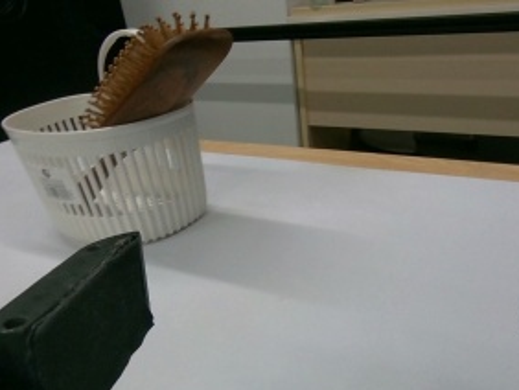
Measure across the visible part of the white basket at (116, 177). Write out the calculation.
Real span ≈ 13.1 cm
Edge pixels: (31, 180), (198, 155)
Span in the image = √((198 - 31)² + (180 - 155)²) = 169 px
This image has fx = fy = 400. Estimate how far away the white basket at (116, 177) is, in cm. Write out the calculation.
Distance = focal length · real span / span in the image = 400 · 13.1 / 169 = 31.0 cm
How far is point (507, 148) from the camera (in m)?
1.639
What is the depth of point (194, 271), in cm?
29.5
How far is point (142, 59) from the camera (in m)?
0.252
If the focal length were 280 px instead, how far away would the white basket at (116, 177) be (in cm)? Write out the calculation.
Distance = focal length · real span / span in the image = 280 · 13.1 / 169 = 21.7 cm
